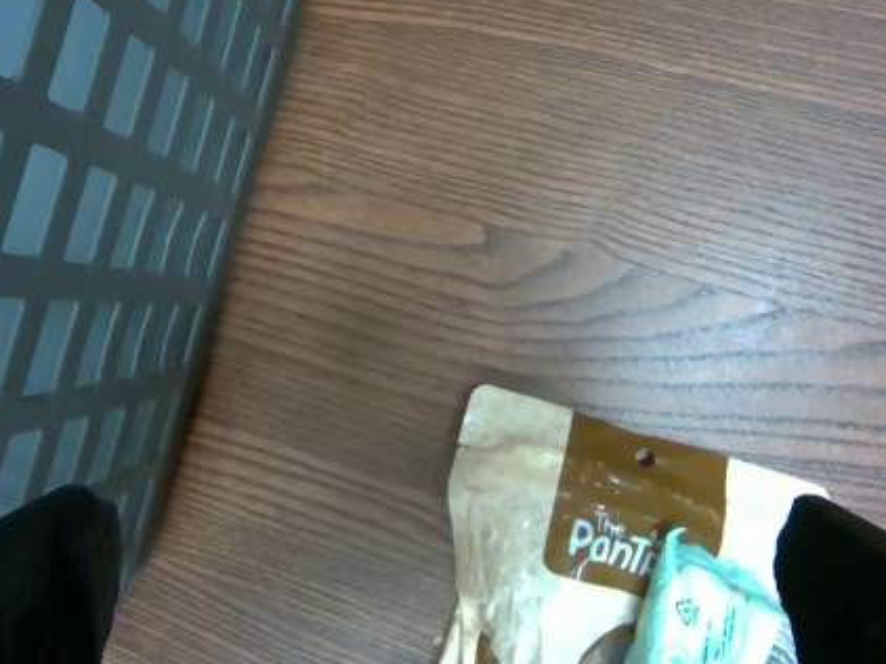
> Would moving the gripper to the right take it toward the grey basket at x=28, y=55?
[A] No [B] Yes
[A]
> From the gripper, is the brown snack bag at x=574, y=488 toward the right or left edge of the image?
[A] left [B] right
[B]
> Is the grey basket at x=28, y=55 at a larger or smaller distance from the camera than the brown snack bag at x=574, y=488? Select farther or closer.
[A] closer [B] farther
[A]
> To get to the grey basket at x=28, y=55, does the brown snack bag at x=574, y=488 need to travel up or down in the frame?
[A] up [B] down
[A]
